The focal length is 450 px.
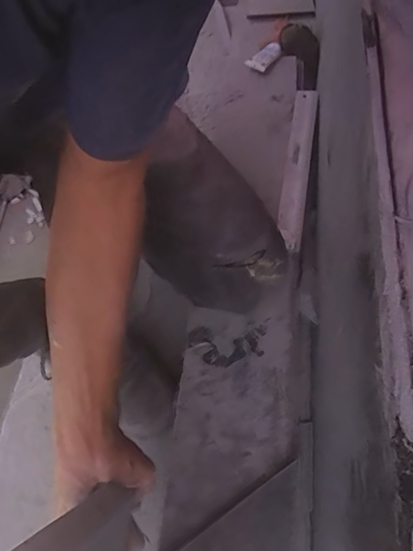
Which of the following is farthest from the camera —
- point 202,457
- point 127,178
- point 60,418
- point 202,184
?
point 202,457

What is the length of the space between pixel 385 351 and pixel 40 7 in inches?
10.38

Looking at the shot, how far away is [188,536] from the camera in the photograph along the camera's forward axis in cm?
52.0

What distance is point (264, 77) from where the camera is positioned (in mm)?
899

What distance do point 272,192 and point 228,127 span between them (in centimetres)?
20.1

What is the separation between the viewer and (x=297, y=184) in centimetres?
73.0

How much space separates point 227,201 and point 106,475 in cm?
31.0

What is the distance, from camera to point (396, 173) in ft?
1.14

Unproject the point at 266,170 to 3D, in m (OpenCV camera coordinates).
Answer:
(0.107, -0.186, 0.785)

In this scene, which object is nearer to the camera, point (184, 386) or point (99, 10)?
point (99, 10)

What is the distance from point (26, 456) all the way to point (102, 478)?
0.27 meters

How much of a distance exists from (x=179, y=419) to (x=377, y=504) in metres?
0.36

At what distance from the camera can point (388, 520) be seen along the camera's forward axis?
9.53 inches

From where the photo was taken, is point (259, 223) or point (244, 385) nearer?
point (259, 223)

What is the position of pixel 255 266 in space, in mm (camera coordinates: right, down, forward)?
(56, -11, 515)

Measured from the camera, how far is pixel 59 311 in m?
0.41

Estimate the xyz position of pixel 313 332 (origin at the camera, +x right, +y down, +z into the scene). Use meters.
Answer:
(0.151, 0.079, 0.635)

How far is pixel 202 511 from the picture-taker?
52.8 centimetres

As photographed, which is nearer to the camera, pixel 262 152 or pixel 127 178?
pixel 127 178

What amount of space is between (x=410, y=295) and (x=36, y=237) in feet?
5.80

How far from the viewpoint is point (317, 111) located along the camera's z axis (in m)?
0.81

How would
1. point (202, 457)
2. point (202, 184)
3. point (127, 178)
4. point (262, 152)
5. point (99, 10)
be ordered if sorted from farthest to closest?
point (262, 152) > point (202, 457) > point (202, 184) > point (127, 178) > point (99, 10)

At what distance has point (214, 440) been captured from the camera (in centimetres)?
56.9
